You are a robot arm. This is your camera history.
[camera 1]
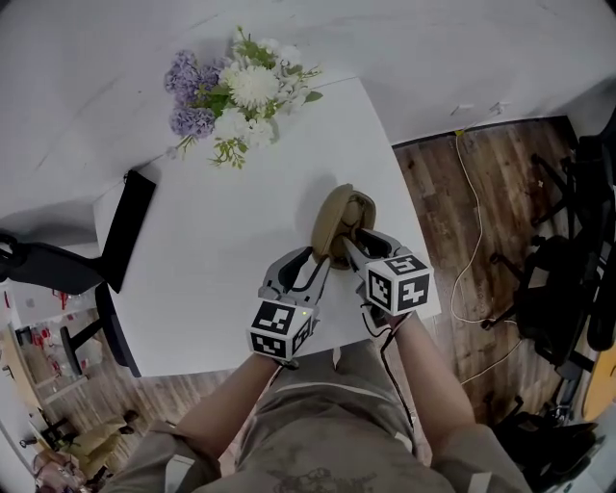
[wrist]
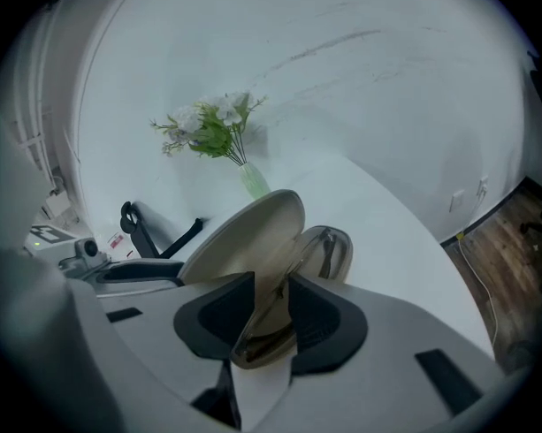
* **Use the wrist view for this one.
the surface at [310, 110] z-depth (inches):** 11.2
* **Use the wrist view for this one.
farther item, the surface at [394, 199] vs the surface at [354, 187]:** surface at [354, 187]
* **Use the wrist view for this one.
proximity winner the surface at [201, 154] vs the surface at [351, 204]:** surface at [351, 204]
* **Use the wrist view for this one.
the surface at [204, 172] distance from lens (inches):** 17.6
